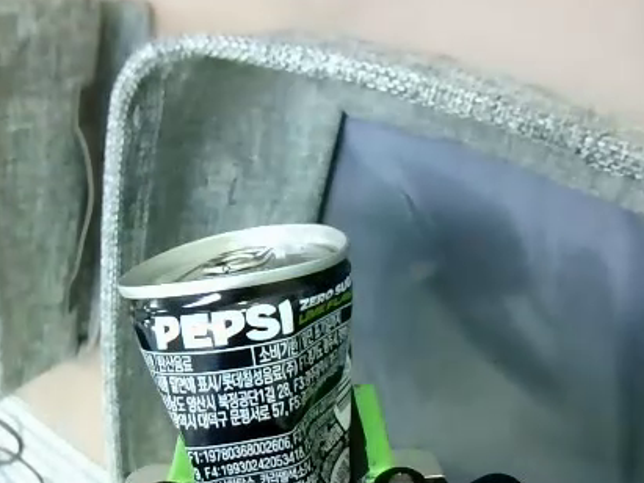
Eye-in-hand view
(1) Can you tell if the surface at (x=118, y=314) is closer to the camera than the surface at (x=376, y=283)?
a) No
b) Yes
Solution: b) Yes
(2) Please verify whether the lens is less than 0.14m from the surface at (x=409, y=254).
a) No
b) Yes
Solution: a) No
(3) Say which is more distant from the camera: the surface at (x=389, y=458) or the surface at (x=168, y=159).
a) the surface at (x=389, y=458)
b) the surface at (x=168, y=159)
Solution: b) the surface at (x=168, y=159)
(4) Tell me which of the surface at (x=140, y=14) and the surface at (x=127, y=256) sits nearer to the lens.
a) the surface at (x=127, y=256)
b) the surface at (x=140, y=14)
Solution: a) the surface at (x=127, y=256)
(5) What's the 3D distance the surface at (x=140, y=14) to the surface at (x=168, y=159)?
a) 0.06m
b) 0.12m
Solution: b) 0.12m
